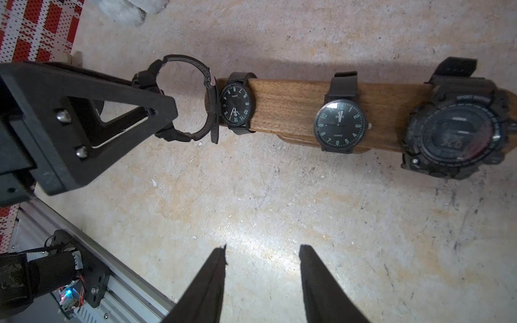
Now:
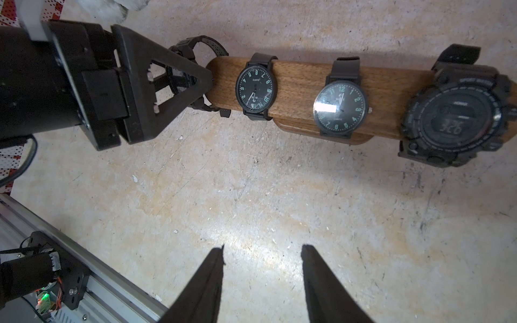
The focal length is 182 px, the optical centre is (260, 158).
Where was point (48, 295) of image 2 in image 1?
[70, 291]
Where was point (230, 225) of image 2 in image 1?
[250, 234]
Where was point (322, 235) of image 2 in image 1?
[347, 249]
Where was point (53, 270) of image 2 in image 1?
[76, 268]
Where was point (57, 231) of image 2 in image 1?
[78, 230]
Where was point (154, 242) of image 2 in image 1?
[173, 246]
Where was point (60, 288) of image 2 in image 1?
[82, 286]
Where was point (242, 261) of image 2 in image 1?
[262, 271]
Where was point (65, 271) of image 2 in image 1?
[87, 270]
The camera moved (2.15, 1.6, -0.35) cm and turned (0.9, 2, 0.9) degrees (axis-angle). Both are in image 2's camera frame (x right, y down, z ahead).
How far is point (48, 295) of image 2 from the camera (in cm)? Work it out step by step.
Match in image 1: (70, 291)
Lens distortion: small, but non-square pixels can throw off triangulation
Estimated depth ~ 35.5 cm
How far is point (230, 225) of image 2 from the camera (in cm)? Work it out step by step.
Match in image 1: (250, 234)
Lens distortion: small
Corrected for the turn = (250, 234) rotated by (-0.9, -2, -0.9) degrees = (245, 238)
Parallax in x = 245 - 230 = 15 px
Pixels from centre = 245 - 260 = -15 px
Depth = (focal length * move right - pixels from centre * move ahead) / parallax = (182 * 2.15 - (-15) * (-0.35)) / 15 = (391.3 - 5.25) / 15 = 386.05 / 15 = 25.7 cm
